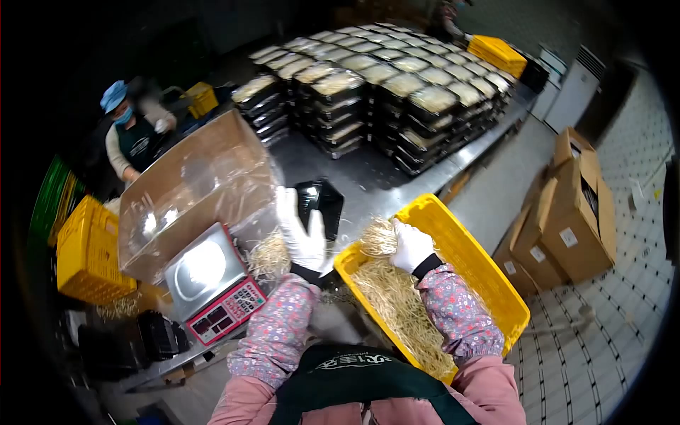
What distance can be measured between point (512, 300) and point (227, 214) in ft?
3.310

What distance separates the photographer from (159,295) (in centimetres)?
58.2

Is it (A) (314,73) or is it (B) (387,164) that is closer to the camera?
(A) (314,73)

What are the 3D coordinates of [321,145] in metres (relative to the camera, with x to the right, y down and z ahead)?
(-0.109, -0.257, 0.845)

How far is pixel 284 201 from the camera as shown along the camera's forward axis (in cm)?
36.7

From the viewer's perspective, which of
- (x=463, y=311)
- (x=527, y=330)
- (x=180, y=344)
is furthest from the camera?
(x=527, y=330)

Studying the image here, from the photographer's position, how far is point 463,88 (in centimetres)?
64.3

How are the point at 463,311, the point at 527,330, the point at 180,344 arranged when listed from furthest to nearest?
the point at 527,330
the point at 180,344
the point at 463,311

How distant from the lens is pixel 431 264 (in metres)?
0.413

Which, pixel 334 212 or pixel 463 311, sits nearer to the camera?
pixel 463 311

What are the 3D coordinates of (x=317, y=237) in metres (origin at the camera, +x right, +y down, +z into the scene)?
(-0.055, 0.048, 0.377)

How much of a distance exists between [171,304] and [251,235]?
18.36 inches

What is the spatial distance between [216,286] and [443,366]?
0.768 metres

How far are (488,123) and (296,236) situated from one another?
111.7 cm

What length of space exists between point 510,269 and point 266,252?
5.218 ft

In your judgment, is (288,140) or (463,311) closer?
(463,311)

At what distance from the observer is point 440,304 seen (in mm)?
360

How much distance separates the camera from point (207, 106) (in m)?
2.023

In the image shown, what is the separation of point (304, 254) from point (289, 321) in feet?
0.419

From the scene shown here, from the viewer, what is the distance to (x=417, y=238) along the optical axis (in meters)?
0.438

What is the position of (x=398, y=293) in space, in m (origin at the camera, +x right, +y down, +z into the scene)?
(0.166, 0.272, 0.668)

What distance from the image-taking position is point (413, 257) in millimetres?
414

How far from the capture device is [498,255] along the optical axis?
1.397m
